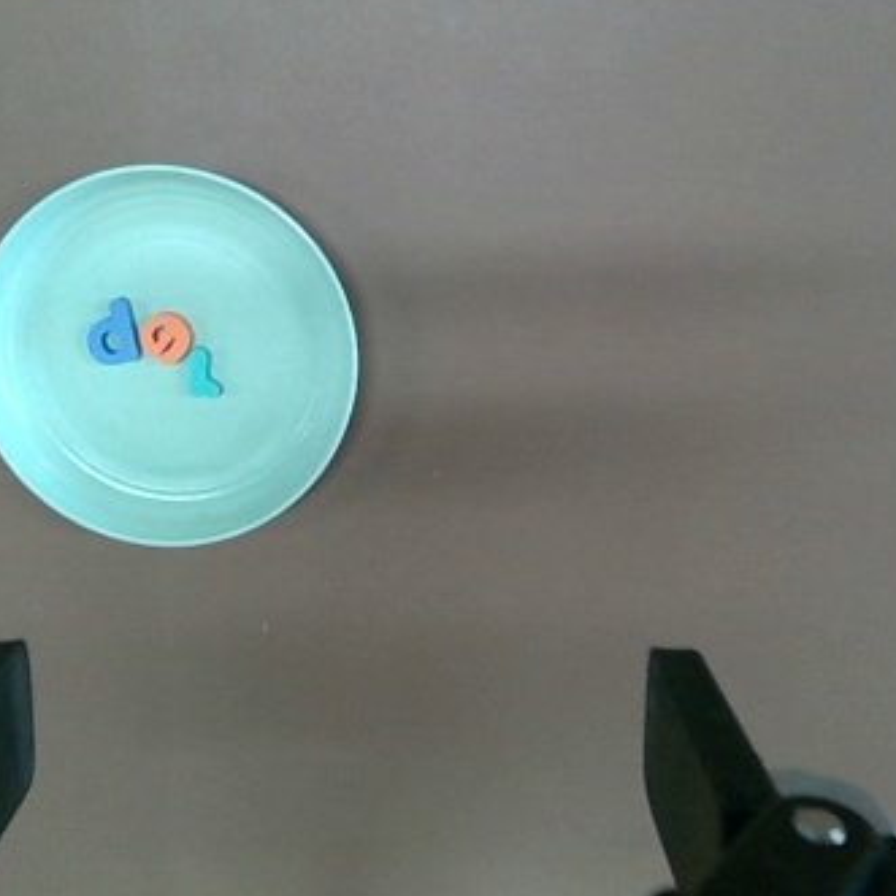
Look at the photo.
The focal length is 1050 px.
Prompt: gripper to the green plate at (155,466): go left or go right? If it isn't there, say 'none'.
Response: left

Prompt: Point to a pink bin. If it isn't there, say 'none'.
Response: none

